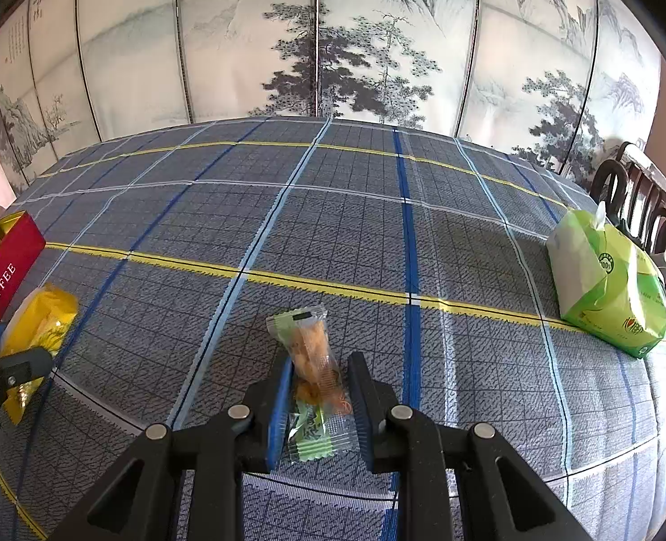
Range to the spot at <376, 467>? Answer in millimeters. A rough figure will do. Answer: It's about 63 mm away.
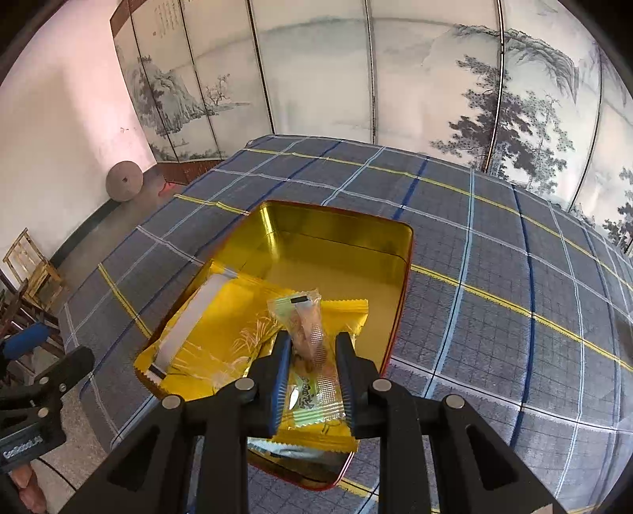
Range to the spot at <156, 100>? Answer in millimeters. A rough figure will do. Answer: It's about 1117 mm away.
